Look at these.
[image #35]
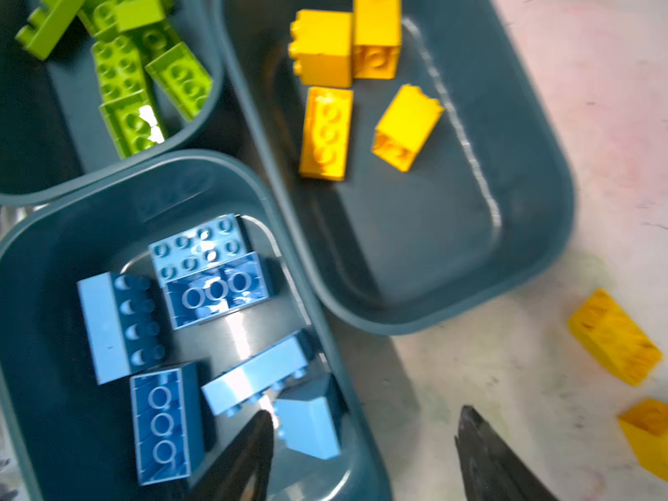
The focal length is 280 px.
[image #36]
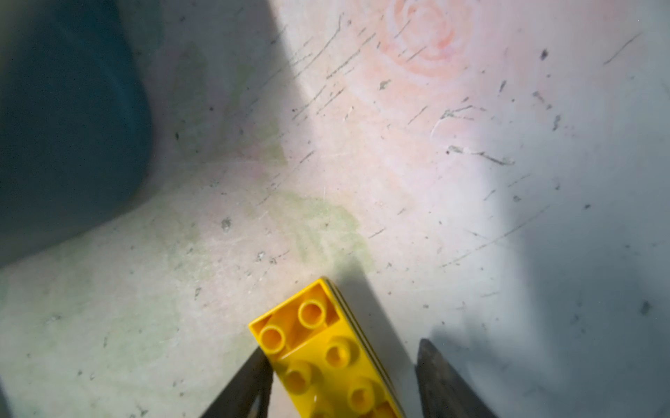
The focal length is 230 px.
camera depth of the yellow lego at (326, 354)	7.9 cm
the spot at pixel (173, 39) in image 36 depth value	10.1 cm
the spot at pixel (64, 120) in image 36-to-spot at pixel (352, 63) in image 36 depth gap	3.7 cm
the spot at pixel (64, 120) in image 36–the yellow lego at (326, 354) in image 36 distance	9.8 cm
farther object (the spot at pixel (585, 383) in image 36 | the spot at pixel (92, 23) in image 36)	the spot at pixel (585, 383) in image 36
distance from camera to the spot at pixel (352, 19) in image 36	9.9 cm
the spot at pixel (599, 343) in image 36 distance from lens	10.1 cm
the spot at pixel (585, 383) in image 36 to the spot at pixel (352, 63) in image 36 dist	16.2 cm
